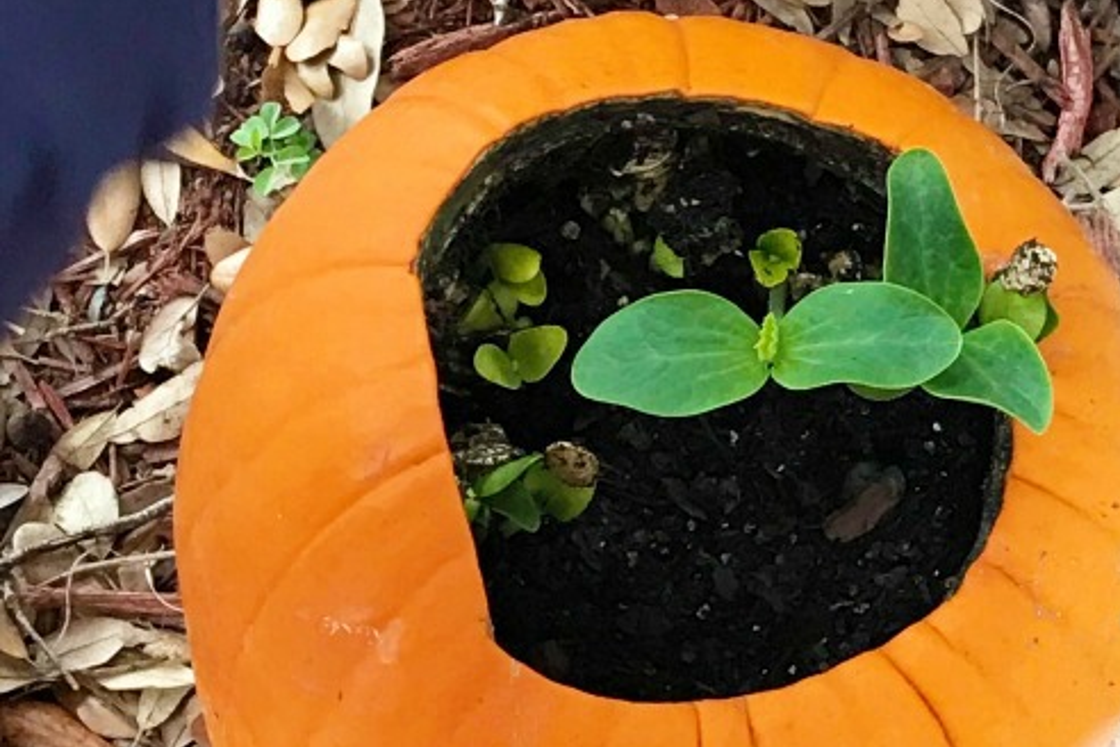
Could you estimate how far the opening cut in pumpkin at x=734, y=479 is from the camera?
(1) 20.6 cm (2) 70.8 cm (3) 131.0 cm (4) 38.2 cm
2
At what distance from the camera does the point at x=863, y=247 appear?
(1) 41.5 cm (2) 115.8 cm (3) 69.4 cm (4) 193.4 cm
3
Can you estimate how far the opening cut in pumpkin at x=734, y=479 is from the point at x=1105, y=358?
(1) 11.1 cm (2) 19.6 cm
1
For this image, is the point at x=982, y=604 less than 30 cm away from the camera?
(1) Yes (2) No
2
